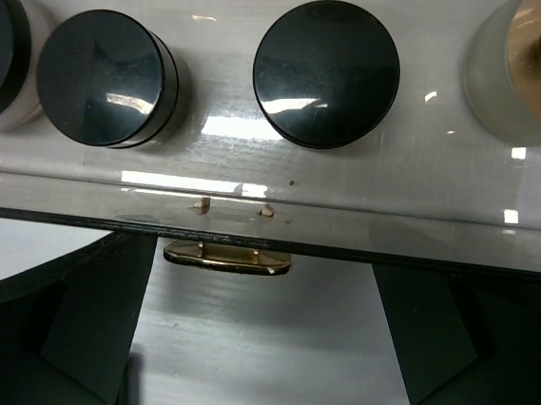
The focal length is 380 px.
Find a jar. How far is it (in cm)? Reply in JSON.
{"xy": [4, 25], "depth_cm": 13.1}
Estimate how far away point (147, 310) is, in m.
0.163
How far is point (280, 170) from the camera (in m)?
0.155
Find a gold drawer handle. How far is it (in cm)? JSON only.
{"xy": [237, 260], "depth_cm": 11.8}
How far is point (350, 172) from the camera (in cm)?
15.3
